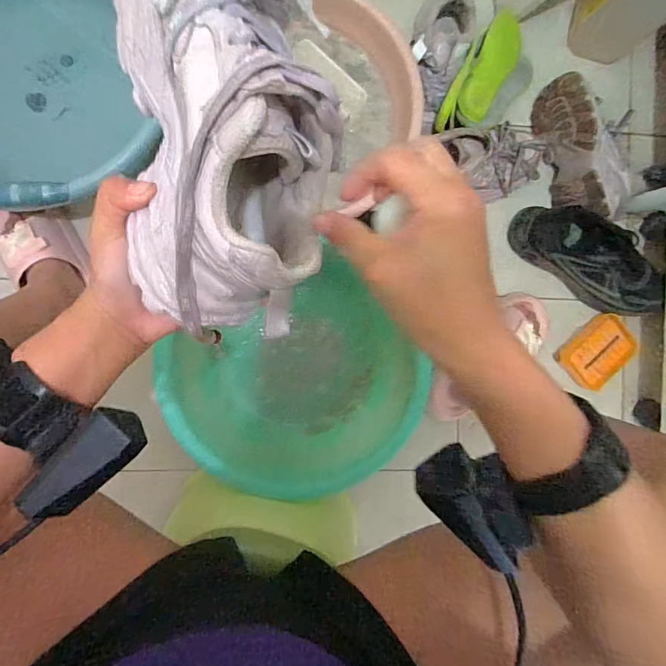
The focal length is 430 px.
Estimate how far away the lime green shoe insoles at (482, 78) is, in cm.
66.4
